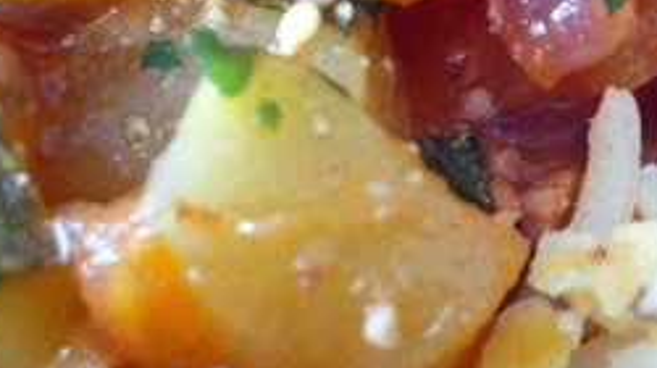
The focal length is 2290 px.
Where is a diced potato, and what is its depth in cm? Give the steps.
Location: (303, 266)
Edge pixels: (151, 182), (466, 361)
Span in the image = √((466 − 151)² + (361 − 182)²) = 362 px
True span ≈ 1.9 cm
Distance from the camera = focal length × true span / span in the image = 2290 × 1.9 / 362 = 12.0 cm
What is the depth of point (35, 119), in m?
0.127
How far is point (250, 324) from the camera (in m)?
0.116
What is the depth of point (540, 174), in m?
0.138
